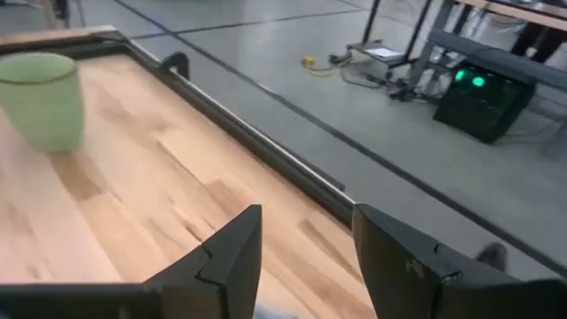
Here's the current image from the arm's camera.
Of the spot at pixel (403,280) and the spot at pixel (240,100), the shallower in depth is the spot at pixel (403,280).
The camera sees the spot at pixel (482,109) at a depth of 2.28 metres.
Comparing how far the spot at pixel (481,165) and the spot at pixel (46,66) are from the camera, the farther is the spot at pixel (481,165).
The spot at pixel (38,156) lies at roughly 0.40 metres from the camera.
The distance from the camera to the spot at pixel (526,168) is 2.14 metres.
